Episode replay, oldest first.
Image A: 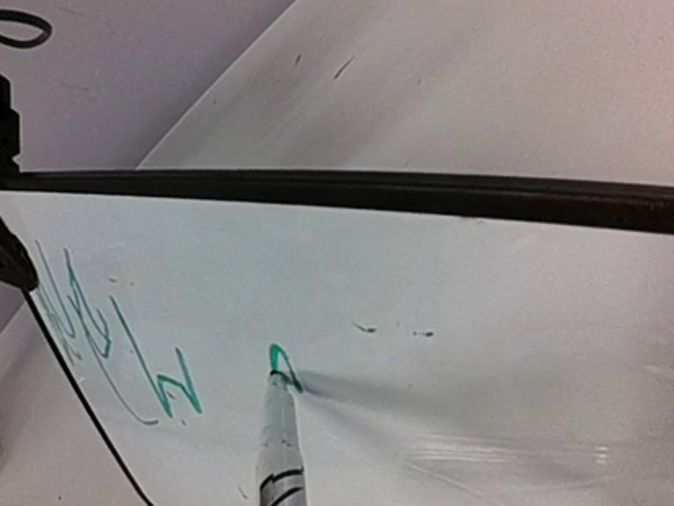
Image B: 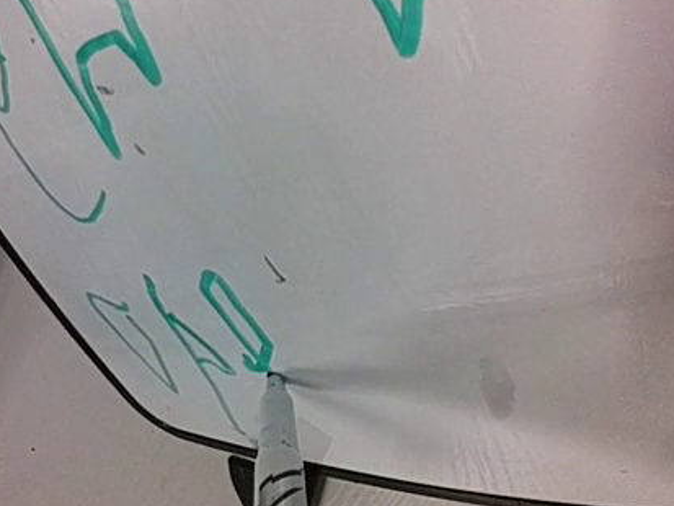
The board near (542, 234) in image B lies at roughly 81 millimeters from the camera.
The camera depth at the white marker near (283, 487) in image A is 98 millimeters.
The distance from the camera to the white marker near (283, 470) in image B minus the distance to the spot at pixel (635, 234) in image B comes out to 29 millimeters.
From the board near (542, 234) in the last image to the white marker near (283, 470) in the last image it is 64 millimeters.
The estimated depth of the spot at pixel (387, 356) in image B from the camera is 116 millimeters.
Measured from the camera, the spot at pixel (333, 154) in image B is 87 millimeters away.
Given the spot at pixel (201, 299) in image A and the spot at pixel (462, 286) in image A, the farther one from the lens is the spot at pixel (201, 299) in image A.
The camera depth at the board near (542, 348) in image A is 91 millimeters.
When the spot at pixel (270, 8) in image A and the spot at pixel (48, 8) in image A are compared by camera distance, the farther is the spot at pixel (270, 8) in image A.
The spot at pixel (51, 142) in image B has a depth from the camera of 114 millimeters.
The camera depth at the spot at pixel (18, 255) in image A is 201 millimeters.
